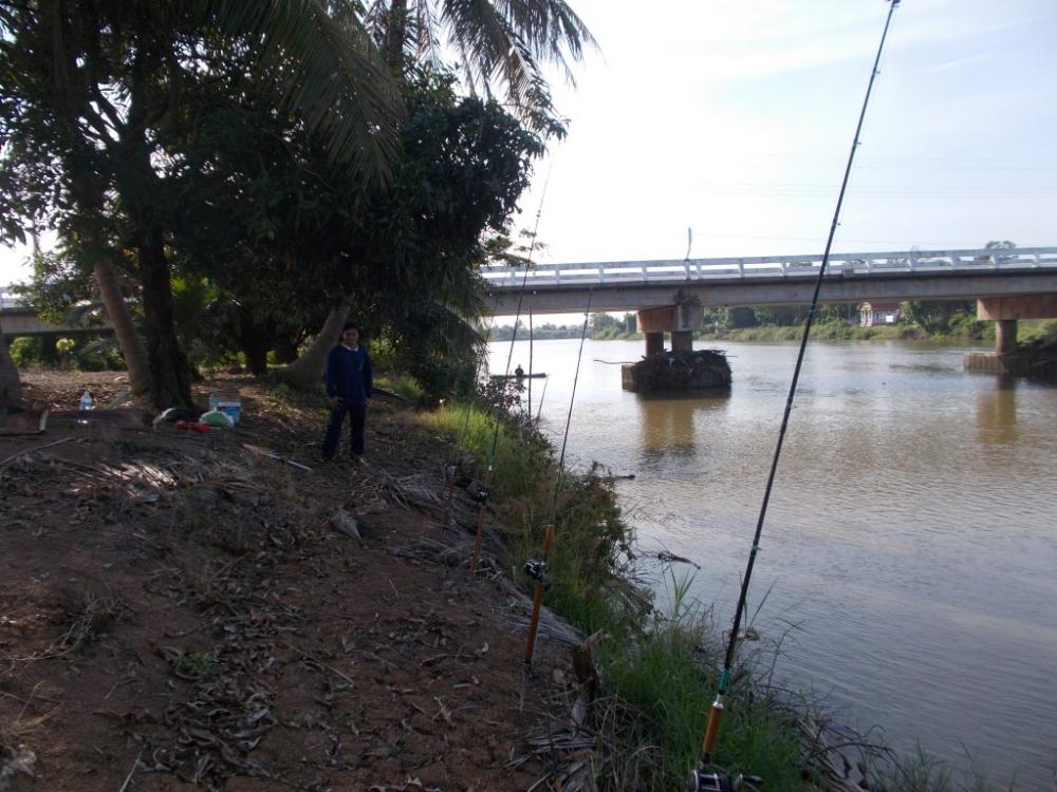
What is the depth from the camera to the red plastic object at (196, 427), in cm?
837.5
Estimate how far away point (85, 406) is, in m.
8.70
